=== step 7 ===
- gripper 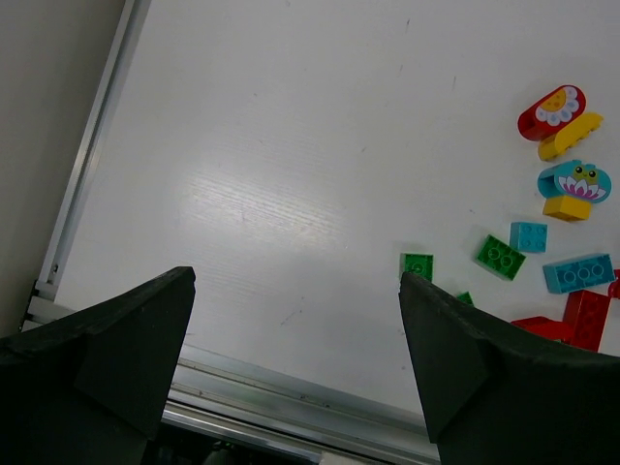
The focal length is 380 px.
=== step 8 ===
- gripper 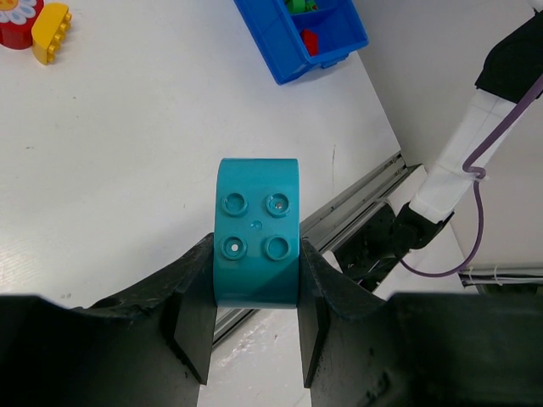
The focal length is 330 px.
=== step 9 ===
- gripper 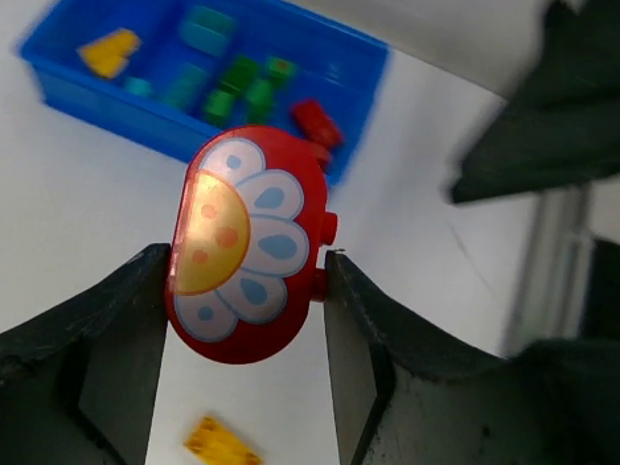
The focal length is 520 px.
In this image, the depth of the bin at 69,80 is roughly 47.6 cm.
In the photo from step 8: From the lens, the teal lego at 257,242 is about 12.5 cm away.
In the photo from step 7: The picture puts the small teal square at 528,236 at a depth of 41.8 cm.
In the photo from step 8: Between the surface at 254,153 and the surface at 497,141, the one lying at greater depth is the surface at 254,153.
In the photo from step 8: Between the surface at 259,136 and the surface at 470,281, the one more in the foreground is the surface at 259,136.
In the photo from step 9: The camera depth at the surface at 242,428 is 46.5 cm.
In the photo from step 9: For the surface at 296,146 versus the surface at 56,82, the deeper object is the surface at 56,82.
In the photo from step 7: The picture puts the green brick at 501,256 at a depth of 41.6 cm.
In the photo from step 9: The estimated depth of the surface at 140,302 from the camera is 11.2 cm.
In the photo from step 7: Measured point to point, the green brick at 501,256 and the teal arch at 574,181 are 11.2 cm apart.
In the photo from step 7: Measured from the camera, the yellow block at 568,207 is 40.7 cm away.
